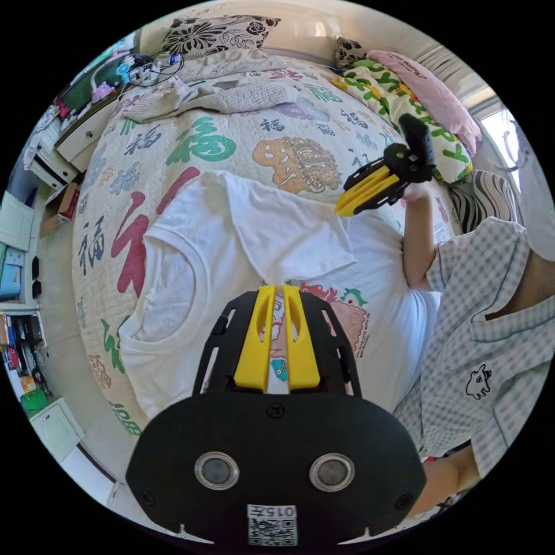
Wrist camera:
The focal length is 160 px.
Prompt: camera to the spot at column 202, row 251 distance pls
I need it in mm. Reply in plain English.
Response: The spot at column 202, row 251 has a depth from the camera of 219mm.

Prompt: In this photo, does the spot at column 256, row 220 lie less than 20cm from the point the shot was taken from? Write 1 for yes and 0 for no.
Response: 0

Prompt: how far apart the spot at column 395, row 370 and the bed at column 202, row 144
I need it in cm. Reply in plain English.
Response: From the spot at column 395, row 370 to the bed at column 202, row 144 it is 63.7cm.

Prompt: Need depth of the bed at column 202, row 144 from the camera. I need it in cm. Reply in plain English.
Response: The bed at column 202, row 144 sits 22.1cm from the camera.

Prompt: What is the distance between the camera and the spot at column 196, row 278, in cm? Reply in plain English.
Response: Seen from the camera, the spot at column 196, row 278 lies at a depth of 21.7cm.

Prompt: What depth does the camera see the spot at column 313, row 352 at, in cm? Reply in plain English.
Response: The spot at column 313, row 352 sits 7.2cm from the camera.

